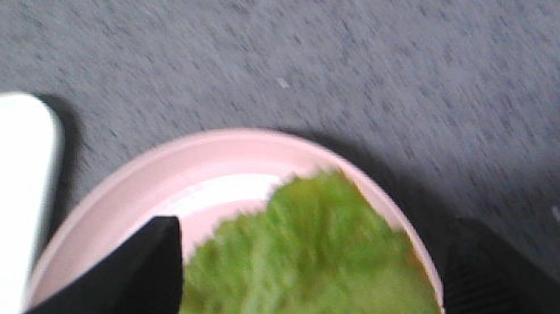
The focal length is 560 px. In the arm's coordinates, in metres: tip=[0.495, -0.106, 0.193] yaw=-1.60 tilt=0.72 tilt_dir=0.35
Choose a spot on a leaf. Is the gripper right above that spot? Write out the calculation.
Leaf: at (309, 311)
Where the gripper would land: (397, 273)
Error right in the image ≈ -0.036 m
Error up in the image ≈ -0.015 m
Image right, in the arm's axes = (cos(yaw), sin(yaw)) = (cos(-1.60), sin(-1.60)) = (-0.029, -1.000)
Image up, in the arm's axes = (-sin(yaw), cos(yaw)) = (1.000, -0.029)
Move = error right × image right + error up × image up = -0.036 × (-0.029, -1.000) + (-0.015) × (1.000, -0.029) = (-0.014, 0.036) m
Goal = tip + move = (0.495, -0.106) + (-0.014, 0.036) = (0.481, -0.070) m
Length of the move = √((-0.014)² + 0.036²) = 0.039 m
Lined up (within 0.02 m)? 0.039 ≥ 0.02, so no
